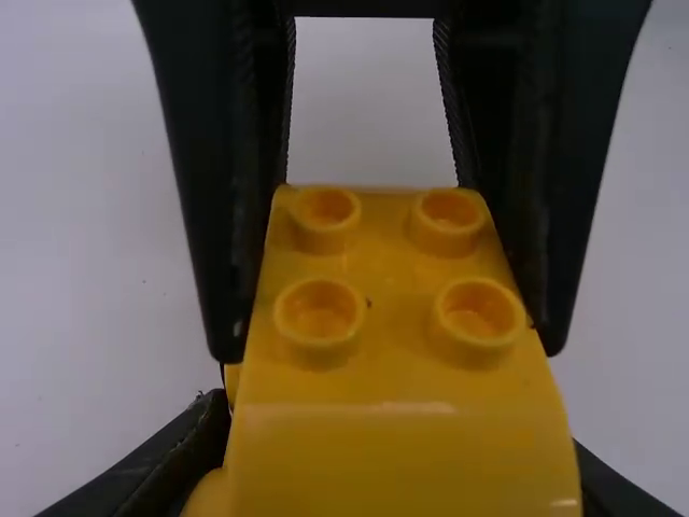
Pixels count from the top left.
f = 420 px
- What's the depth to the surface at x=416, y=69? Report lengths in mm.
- roughly 216mm
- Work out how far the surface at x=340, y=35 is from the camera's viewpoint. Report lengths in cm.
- roughly 24.1cm
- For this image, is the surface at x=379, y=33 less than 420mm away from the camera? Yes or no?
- yes
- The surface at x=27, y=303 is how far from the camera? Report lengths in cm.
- roughly 12.2cm
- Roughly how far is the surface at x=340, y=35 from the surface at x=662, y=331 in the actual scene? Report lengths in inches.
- roughly 8.5in
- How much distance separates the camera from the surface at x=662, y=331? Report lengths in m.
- roughly 0.120m
